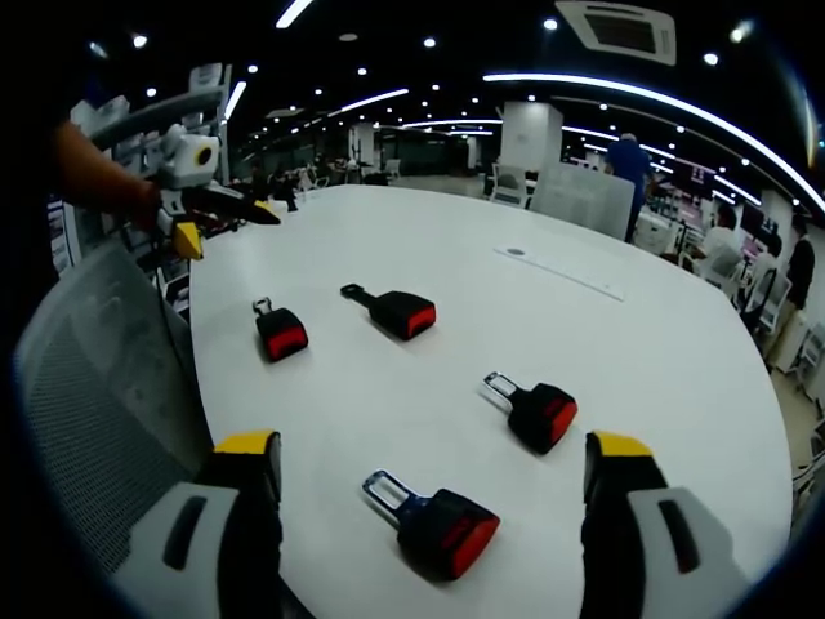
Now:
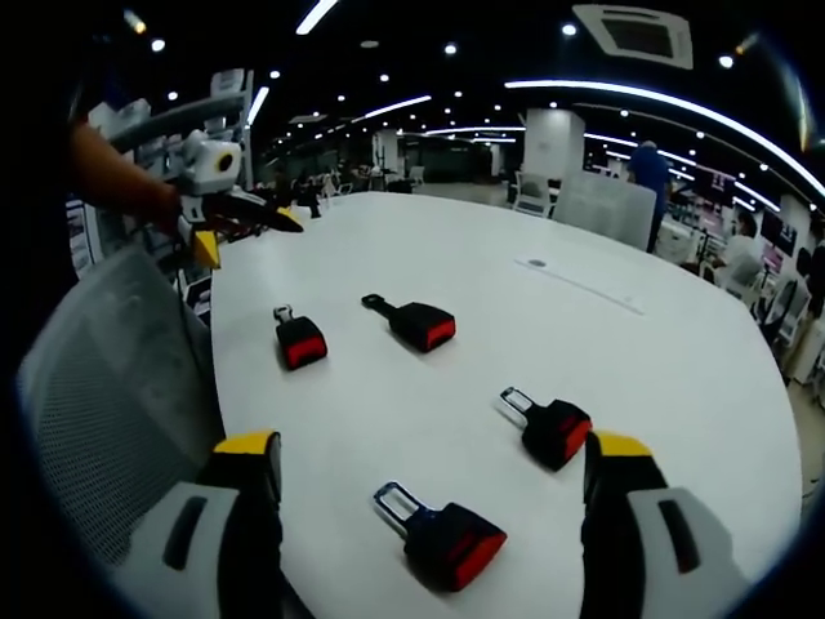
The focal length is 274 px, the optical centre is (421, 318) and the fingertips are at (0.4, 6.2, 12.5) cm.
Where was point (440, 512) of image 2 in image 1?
[431, 499]
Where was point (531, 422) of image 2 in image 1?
[516, 406]
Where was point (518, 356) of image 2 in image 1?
[500, 342]
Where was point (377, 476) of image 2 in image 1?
[364, 465]
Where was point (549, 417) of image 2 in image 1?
[534, 401]
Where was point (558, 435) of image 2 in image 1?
[544, 418]
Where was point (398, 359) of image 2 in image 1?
[380, 347]
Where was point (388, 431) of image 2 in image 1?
[373, 419]
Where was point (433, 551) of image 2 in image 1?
[427, 539]
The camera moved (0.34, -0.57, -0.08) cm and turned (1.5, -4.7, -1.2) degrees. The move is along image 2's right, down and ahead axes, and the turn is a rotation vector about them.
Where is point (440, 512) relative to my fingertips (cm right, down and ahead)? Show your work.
Same point in image 1: (431, 499)
Lens distortion: too large to triangulate
Depth by eye ≈ 13.4 cm
Right of the camera ≈ 1.1 cm
Down from the camera ≈ 11.7 cm
Offset = (right, down, depth) - fingertips = (1.1, 11.7, 13.4) - (0.4, 6.2, 12.5) = (0.7, 5.5, 0.9) cm
If I closed now, would that point be between the fingertips? no
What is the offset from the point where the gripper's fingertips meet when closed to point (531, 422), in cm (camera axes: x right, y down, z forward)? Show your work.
Same point in image 1: (516, 406)
Lens distortion: too large to triangulate
Depth by eye ≈ 19.0 cm
Right of the camera ≈ 8.6 cm
Down from the camera ≈ 8.1 cm
Offset = (right, down, depth) - fingertips = (8.6, 8.1, 19.0) - (0.4, 6.2, 12.5) = (8.2, 1.9, 6.5) cm
If I closed now, would that point be between the fingertips? no
